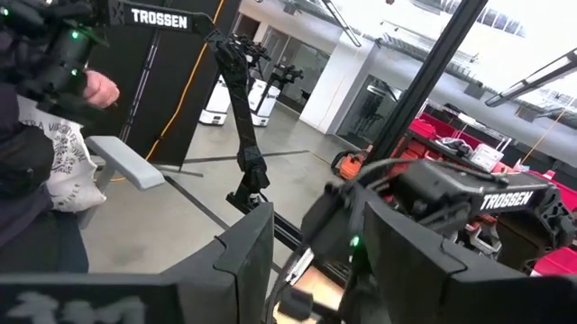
In this image, the depth of the spot at pixel (458, 208) is roughly one foot.
From the lens, the spot at pixel (292, 48) is about eighteen feet away.
The camera depth at the spot at pixel (353, 190) is one foot.
